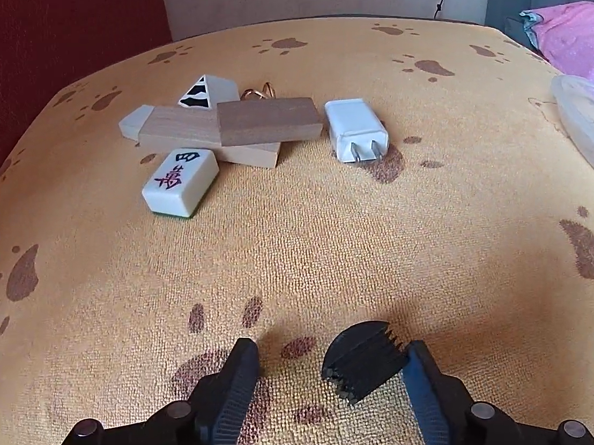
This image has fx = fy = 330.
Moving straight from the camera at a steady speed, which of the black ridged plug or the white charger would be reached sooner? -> the black ridged plug
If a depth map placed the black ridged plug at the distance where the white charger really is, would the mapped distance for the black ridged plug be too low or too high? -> too high
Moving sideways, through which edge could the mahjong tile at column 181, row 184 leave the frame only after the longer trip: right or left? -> right
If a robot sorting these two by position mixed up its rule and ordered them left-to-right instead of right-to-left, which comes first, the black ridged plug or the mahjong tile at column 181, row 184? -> the mahjong tile
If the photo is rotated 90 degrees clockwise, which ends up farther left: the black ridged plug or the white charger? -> the black ridged plug
